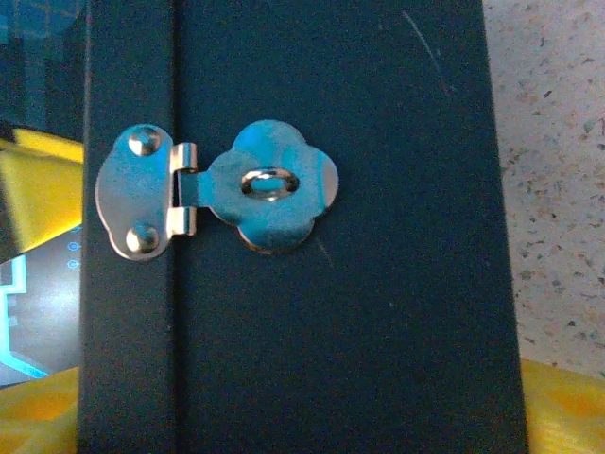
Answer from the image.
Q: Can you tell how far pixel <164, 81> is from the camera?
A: 6.4 cm or so.
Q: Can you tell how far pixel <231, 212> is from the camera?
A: 6.2 cm or so.
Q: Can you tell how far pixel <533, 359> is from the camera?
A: 11.8 cm or so.
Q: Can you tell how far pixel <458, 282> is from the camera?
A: 6.2 cm or so.
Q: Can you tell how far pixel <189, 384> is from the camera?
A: 6.0 cm or so.
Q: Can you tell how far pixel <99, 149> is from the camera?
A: 6.4 cm or so.
